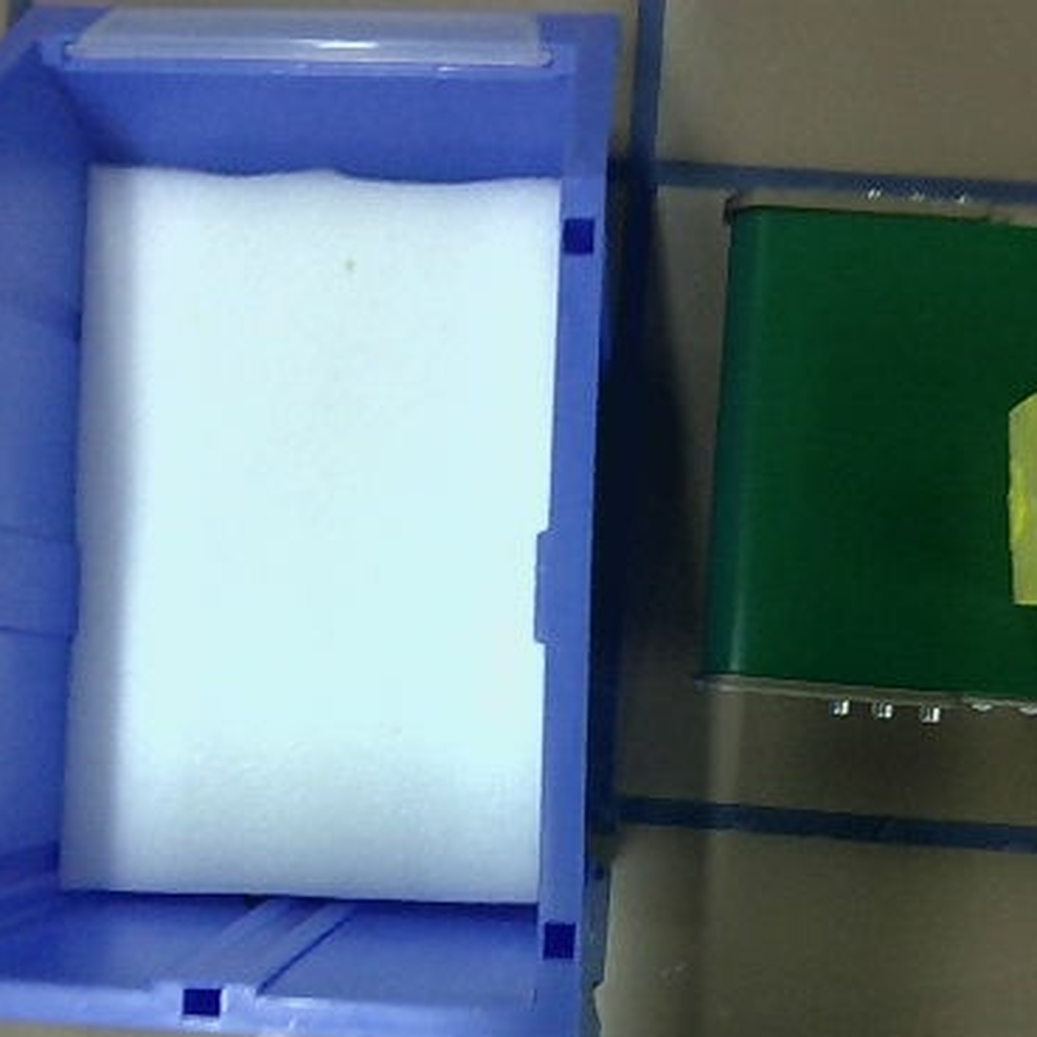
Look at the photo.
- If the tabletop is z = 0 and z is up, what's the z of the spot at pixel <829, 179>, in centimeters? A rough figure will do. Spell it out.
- zero centimetres
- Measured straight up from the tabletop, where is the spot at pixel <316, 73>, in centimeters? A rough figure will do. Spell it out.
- seven centimetres
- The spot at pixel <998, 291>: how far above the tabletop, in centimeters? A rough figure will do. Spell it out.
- seven centimetres
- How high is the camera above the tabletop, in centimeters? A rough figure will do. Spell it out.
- forty-eight centimetres
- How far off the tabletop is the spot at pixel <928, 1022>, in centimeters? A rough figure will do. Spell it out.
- zero centimetres
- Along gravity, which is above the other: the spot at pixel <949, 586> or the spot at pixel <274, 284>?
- the spot at pixel <949, 586>
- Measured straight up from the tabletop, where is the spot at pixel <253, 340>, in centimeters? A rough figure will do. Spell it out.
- four centimetres
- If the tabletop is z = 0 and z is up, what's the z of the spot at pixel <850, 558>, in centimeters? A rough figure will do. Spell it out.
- seven centimetres
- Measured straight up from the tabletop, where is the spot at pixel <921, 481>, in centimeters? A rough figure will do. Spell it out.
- seven centimetres
